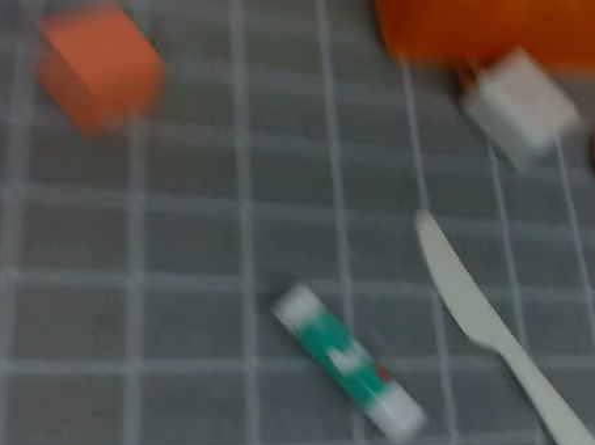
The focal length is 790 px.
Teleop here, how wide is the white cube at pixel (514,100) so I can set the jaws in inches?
Roughly 2.2 inches.

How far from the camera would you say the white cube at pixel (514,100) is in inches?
Roughly 17.7 inches.

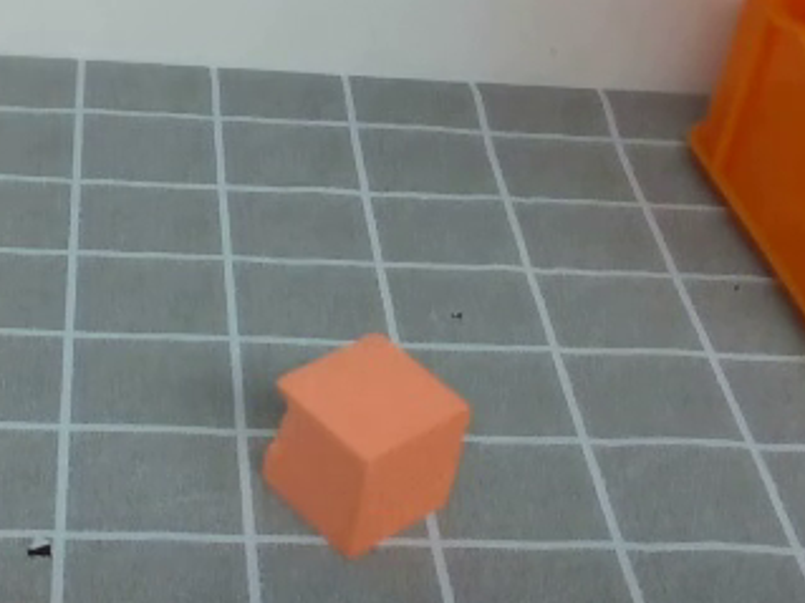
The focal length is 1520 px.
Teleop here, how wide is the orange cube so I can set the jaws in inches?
Roughly 2.1 inches.

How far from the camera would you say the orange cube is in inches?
Roughly 14.7 inches.

